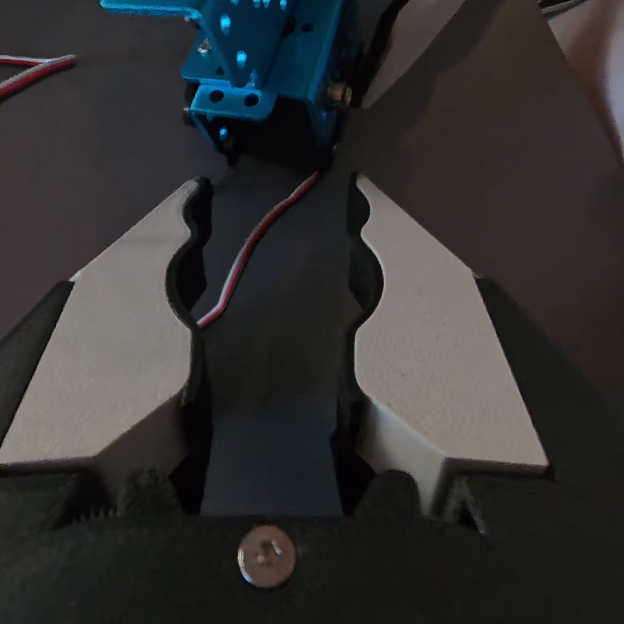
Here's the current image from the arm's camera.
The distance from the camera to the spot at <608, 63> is 6.6in.
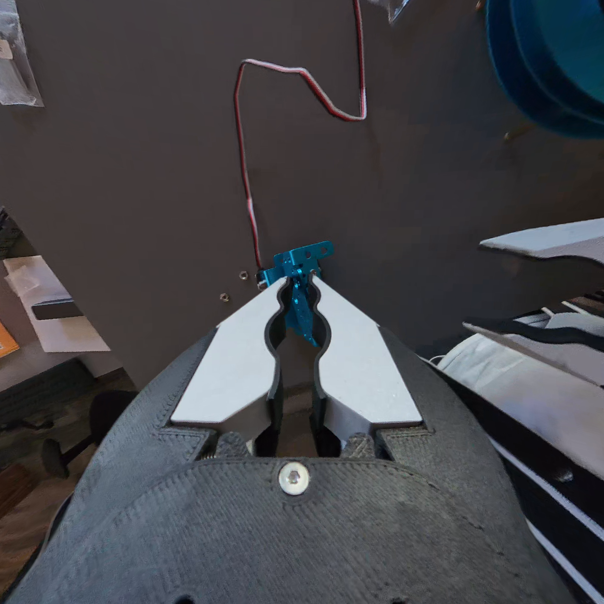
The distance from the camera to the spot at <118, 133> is 7.6in.
